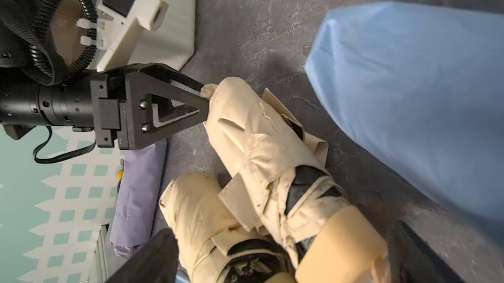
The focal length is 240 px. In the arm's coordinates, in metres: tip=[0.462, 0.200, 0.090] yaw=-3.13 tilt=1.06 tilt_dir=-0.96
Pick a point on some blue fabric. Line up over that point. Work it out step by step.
Blue fabric: pixel (480, 100)
Spot straight below the gripper: (318, 240)
Gap right in the picture ≈ 0.071 m
Gap up in the picture ≈ 0.047 m
Picture right, in the arm's axes = (cos(yaw), sin(yaw)) = (cos(-3.13), sin(-3.13)) = (-1.000, -0.012)
Picture up, in the arm's axes = (-sin(yaw), cos(yaw)) = (0.012, -1.000)
Move = gap right × picture right + gap up × picture up = 0.071 × (-1.000, -0.012) + 0.047 × (0.012, -1.000) = (-0.070, -0.048) m
Target = tip + move = (0.462, 0.200) + (-0.070, -0.048) = (0.392, 0.152) m
Length of the move = √((-0.070)² + (-0.048)²) = 0.085 m
Already lined up (within 0.02 m)? 0.085 ≥ 0.02, so no
